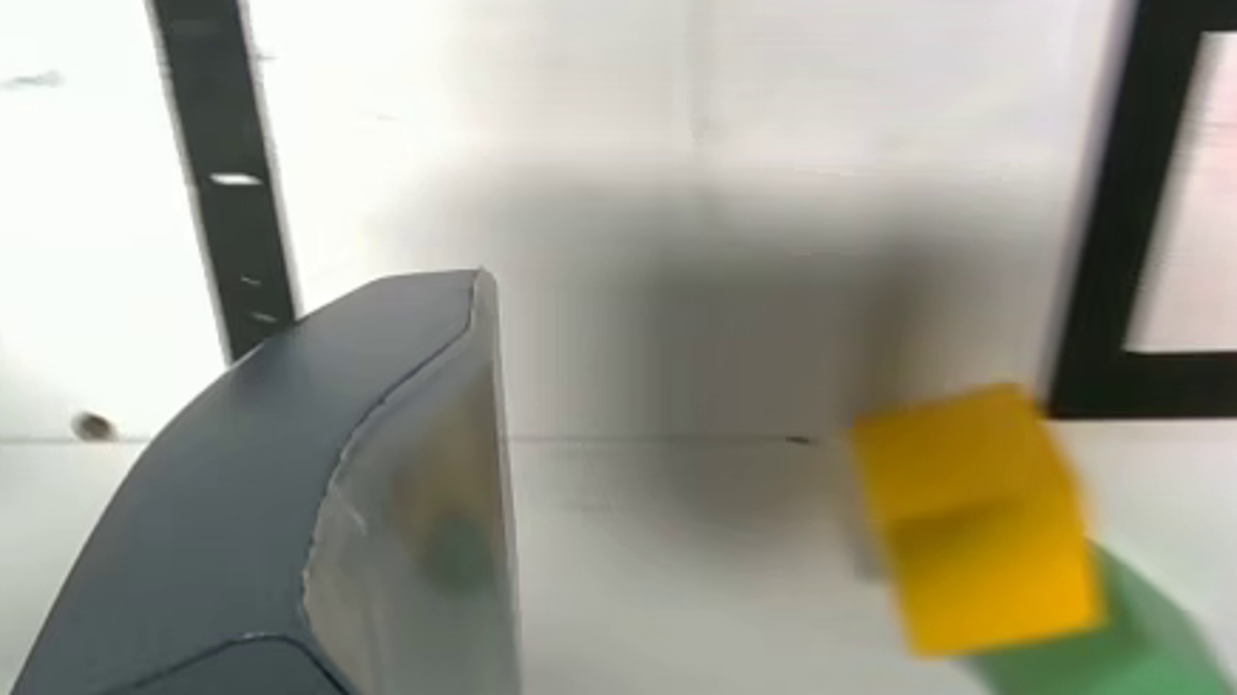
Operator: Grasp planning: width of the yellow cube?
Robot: About 4.2 centimetres
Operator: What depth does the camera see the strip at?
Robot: About 23.1 centimetres
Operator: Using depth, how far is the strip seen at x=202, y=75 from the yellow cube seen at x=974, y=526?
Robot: About 18.7 centimetres
